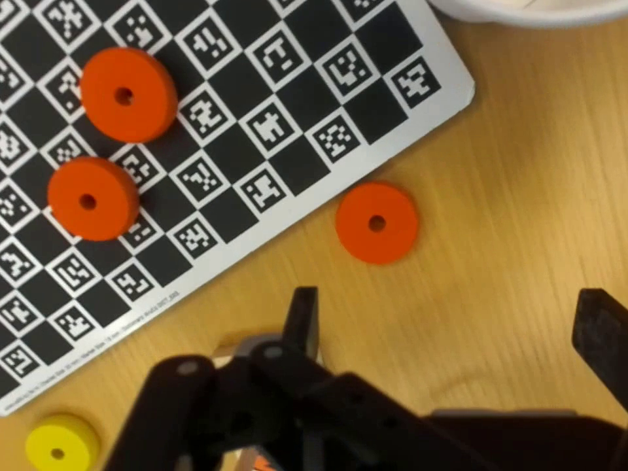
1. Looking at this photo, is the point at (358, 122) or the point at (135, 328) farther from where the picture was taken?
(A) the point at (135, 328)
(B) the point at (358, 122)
(A)
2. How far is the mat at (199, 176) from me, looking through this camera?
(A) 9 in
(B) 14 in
(A)
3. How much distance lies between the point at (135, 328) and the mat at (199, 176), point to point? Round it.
3 in
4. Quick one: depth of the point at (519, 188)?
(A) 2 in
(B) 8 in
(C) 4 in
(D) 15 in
(B)
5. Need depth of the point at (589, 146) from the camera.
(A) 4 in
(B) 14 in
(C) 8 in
(C)
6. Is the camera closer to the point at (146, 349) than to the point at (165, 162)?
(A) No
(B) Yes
(A)
